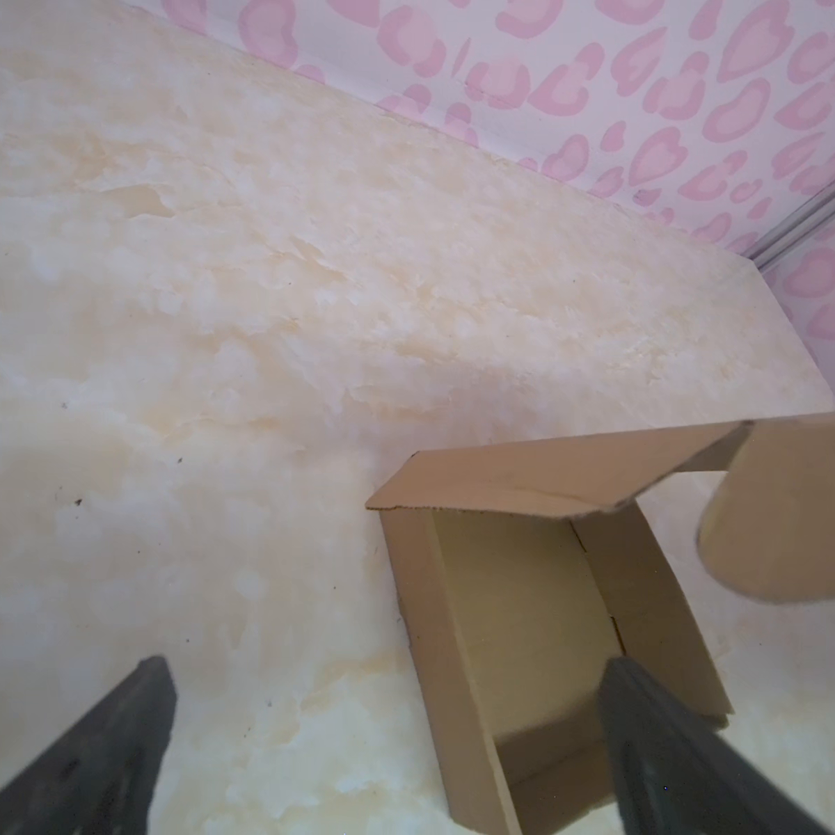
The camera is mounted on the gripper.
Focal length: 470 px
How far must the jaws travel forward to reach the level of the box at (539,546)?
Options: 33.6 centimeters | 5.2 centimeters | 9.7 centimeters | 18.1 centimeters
18.1 centimeters
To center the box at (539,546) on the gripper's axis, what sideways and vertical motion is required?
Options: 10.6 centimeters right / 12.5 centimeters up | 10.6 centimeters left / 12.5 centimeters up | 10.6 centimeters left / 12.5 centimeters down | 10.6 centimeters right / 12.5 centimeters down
10.6 centimeters right / 12.5 centimeters down
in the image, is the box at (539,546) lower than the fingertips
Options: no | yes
no
